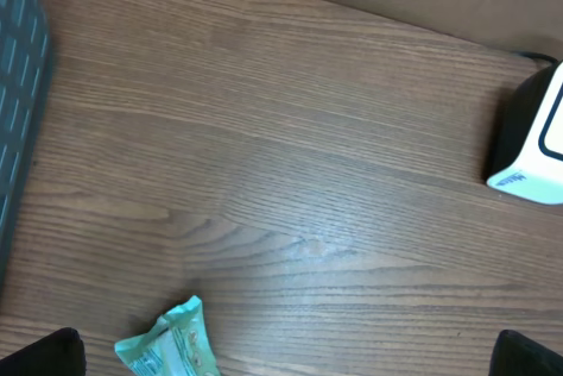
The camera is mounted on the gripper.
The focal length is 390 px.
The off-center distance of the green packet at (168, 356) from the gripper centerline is 92 millimeters to the left.
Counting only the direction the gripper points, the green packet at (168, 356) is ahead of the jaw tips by 159 millimeters.
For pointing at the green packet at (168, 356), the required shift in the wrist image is down.
